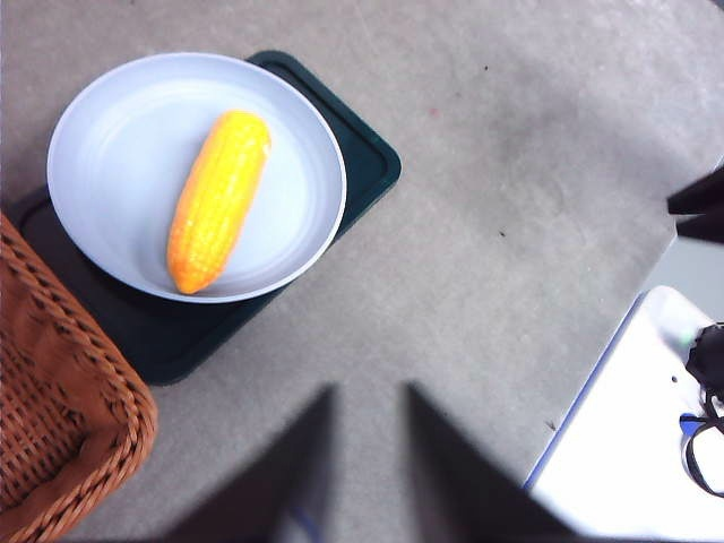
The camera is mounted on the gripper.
The estimated width of the plate is 205 mm.
From where the picture was taken, the corn is about 356 mm away.
The z-distance from the camera to the wicker basket is 301 mm.
The distance between the lens and the plate is 392 mm.
